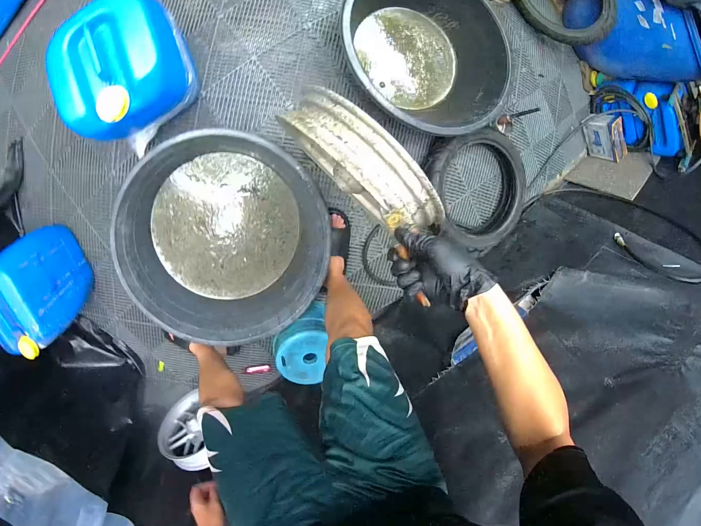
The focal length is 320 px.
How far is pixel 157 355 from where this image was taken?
41.05 inches

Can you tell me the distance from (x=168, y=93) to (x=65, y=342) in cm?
99.2

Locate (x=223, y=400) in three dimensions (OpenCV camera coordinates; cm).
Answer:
(-28.0, 31.4, 63.7)

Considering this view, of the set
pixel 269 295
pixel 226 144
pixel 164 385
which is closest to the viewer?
pixel 226 144

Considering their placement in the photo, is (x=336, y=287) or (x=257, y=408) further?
(x=336, y=287)

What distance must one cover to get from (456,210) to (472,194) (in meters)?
0.092

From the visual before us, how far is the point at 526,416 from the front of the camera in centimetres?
29.4

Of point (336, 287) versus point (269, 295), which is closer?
point (336, 287)

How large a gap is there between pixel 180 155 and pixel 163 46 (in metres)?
0.367

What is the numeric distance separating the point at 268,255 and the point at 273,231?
0.083 metres

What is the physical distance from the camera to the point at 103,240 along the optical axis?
2.762 ft

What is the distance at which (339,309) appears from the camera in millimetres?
784

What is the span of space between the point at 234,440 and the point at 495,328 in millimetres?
490

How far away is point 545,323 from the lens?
757 millimetres

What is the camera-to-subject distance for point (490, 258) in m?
1.153

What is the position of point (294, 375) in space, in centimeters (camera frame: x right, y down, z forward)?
(-18.4, 37.9, 102.2)

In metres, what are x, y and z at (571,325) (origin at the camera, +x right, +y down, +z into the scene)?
(0.589, 0.162, 0.687)

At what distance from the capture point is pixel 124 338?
98.4cm

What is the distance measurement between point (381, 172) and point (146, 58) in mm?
490

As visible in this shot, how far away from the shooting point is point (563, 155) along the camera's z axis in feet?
3.742

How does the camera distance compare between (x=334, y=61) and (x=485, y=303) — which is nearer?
(x=485, y=303)

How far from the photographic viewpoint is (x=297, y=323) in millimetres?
977

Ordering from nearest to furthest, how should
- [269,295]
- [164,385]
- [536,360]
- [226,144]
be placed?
[536,360] < [226,144] < [269,295] < [164,385]
